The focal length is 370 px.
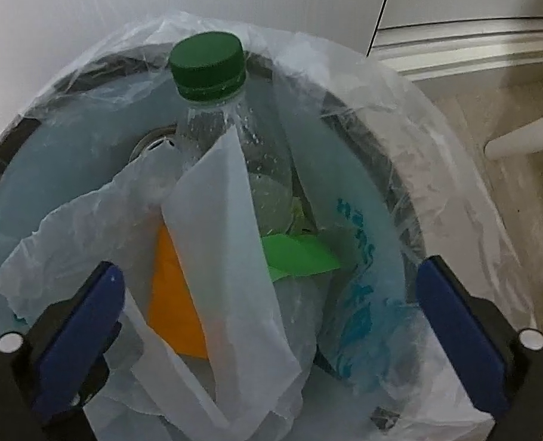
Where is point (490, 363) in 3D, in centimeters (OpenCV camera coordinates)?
(4.9, 3.4, 6.9)

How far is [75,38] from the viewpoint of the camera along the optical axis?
235mm

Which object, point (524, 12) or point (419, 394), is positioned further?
point (524, 12)

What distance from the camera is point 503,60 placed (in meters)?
0.405

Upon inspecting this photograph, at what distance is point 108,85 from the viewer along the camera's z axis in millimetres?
167

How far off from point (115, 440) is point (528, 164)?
613 millimetres

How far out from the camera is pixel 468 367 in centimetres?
7.9

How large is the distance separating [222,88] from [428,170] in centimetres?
8.4

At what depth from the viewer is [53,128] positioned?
0.572ft

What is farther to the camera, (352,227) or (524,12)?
(524,12)

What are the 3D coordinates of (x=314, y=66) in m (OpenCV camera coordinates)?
(0.019, -0.065, 0.148)

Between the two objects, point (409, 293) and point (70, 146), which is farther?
point (70, 146)

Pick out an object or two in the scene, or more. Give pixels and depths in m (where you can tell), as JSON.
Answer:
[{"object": "green scrap", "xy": [299, 255], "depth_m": 0.197}, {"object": "round bin", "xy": [368, 141], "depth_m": 0.139}, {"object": "thin white plastic bag", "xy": [231, 249]}, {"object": "green cap", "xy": [208, 67], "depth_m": 0.124}]

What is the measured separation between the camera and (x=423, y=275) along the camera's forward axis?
106mm

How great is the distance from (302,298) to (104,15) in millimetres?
238

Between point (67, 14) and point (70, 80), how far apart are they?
104mm

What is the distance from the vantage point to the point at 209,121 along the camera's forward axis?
145 millimetres

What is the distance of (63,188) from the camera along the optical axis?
20.9 centimetres
